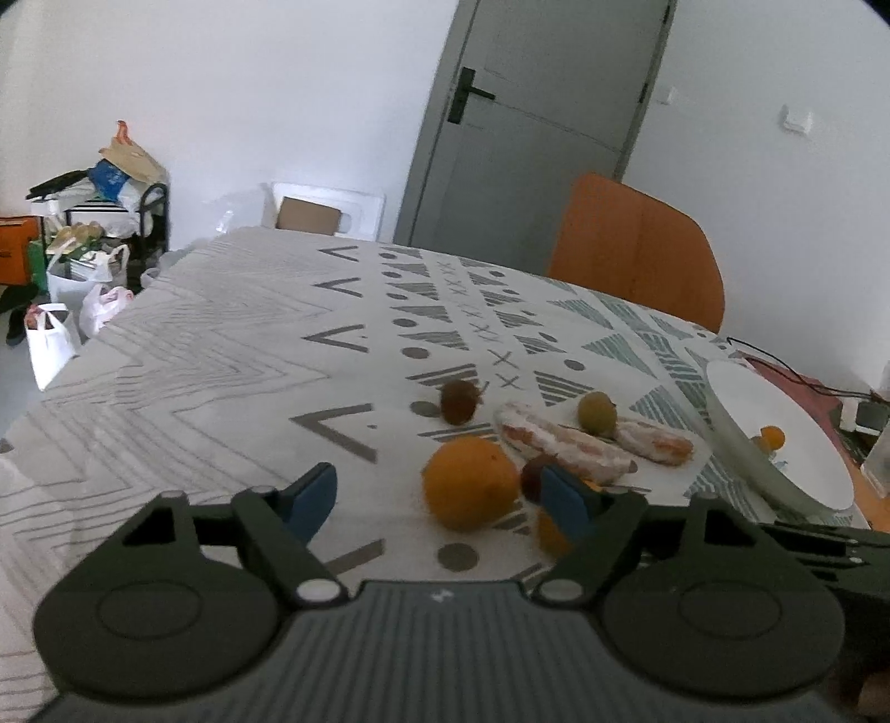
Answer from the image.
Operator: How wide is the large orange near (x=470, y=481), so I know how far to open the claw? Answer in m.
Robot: 0.042 metres
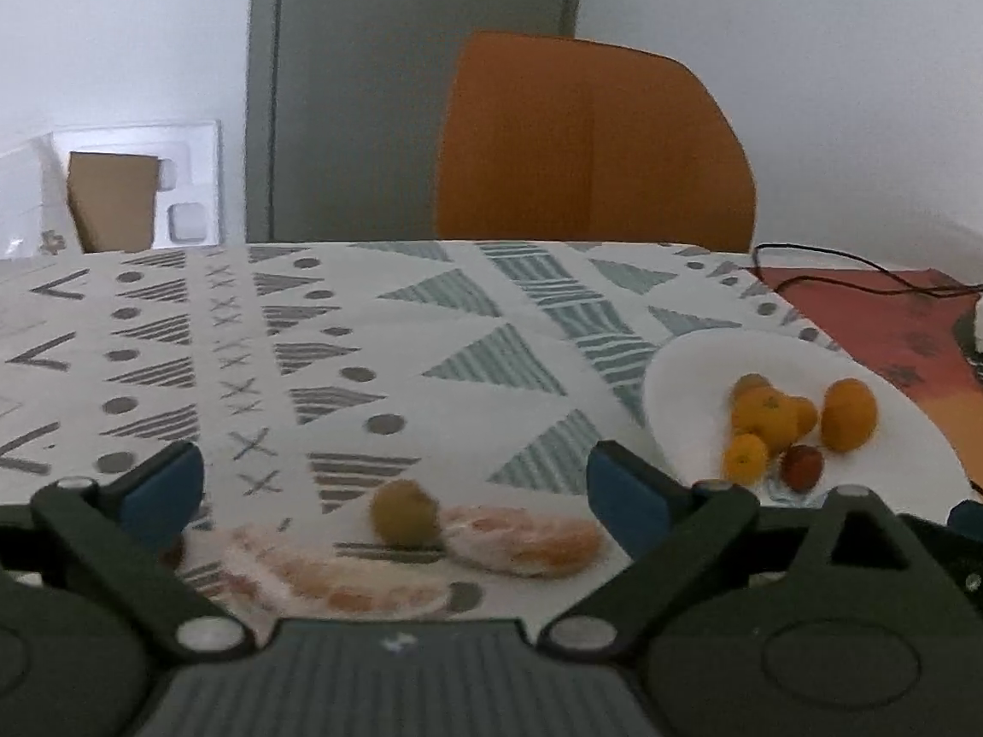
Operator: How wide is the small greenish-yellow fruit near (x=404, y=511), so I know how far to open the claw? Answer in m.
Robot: 0.027 metres
